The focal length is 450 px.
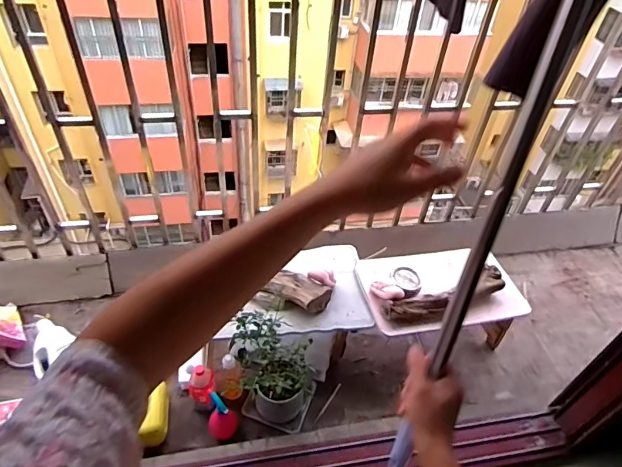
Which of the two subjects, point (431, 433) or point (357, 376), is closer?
point (431, 433)

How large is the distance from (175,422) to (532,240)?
179.7 cm

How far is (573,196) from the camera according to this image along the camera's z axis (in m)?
2.070

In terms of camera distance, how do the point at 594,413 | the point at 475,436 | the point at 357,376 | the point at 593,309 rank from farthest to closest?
the point at 593,309 > the point at 357,376 > the point at 475,436 > the point at 594,413

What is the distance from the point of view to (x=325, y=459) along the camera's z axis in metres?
1.375

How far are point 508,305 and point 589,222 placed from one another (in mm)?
939

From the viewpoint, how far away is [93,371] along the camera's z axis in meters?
0.302

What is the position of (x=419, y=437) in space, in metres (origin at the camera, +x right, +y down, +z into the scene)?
(0.124, 0.232, 0.508)

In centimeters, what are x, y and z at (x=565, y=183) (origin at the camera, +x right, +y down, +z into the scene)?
(114.9, -22.4, 201.8)

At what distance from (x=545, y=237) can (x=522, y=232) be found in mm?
143

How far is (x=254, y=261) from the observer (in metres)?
0.356

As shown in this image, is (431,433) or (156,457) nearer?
(431,433)

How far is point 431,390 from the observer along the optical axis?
503 mm

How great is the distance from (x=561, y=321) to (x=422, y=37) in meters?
1.371

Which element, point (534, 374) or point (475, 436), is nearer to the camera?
point (475, 436)

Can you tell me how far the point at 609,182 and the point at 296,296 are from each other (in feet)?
5.414

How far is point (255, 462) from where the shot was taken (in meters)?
1.377

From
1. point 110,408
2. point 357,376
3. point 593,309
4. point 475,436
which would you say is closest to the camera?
point 110,408

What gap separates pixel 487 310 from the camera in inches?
64.14

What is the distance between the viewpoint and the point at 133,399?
320mm

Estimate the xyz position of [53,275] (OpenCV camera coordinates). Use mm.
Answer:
(-1035, 168, 1793)

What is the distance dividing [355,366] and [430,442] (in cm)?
118.7

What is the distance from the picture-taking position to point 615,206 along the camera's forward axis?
2172 millimetres
